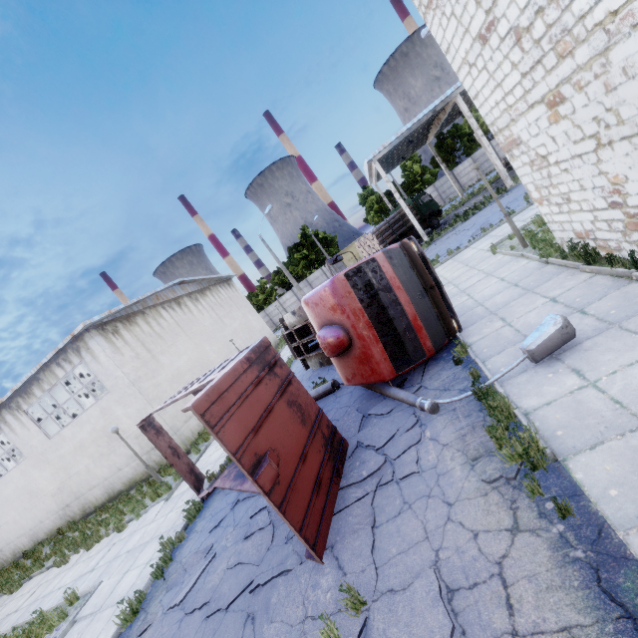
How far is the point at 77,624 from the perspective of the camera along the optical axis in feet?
26.9

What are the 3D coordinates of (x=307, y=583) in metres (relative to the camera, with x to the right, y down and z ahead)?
(-0.17, 3.85, 4.64)

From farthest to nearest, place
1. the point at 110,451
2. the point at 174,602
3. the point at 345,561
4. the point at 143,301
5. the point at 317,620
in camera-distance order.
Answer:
the point at 143,301
the point at 110,451
the point at 174,602
the point at 345,561
the point at 317,620

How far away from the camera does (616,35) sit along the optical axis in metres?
4.05

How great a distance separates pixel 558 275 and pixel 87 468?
23.3 meters

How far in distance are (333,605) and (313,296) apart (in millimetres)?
5865

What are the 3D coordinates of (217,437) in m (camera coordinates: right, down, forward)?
(-1.40, 1.63, 4.41)

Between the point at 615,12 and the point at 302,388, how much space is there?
7.24 metres

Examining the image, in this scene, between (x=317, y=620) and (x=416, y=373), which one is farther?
(x=416, y=373)

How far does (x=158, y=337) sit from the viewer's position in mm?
18828

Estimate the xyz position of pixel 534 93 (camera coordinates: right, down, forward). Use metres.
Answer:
(4.05, -4.24, 5.99)

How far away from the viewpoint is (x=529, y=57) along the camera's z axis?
5.56 metres

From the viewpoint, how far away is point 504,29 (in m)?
5.68

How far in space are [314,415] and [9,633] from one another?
1402cm

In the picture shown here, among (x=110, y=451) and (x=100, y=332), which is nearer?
(x=100, y=332)

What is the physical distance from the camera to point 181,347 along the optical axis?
65.6 ft

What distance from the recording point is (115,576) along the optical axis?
9.25 m

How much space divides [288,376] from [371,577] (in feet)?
11.9

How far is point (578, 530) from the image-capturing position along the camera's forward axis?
10.4 ft

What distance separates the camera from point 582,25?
172 inches

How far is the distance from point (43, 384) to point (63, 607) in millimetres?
11493

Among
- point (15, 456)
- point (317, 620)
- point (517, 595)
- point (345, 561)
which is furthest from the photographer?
point (15, 456)
